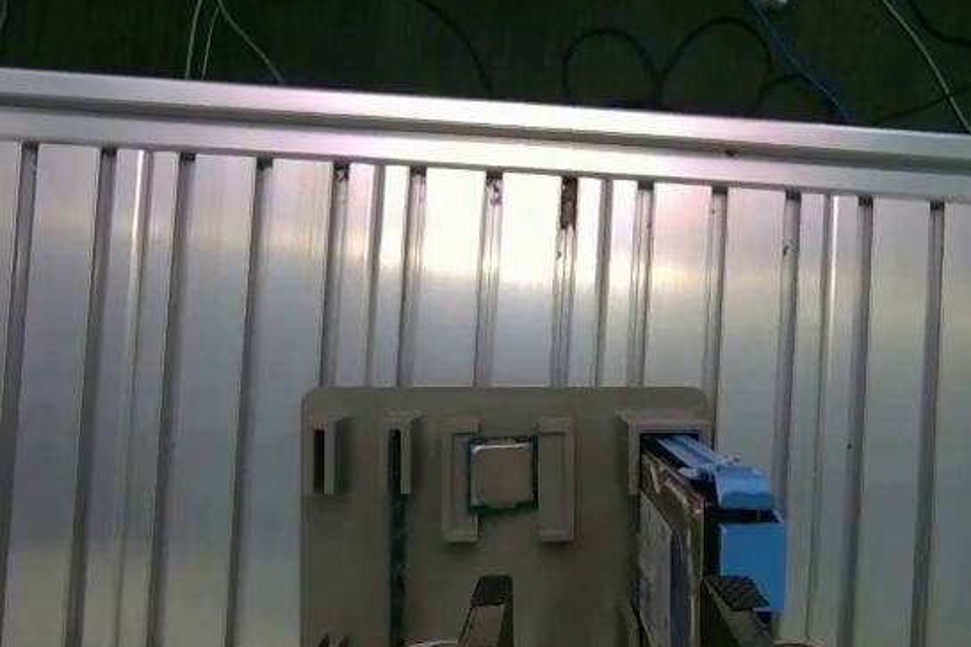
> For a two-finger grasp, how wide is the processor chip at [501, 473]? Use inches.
1.2 in
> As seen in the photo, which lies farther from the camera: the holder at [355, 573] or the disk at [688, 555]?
the holder
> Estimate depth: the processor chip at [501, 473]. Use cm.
35.0 cm
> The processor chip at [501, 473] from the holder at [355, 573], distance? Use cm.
9.0 cm
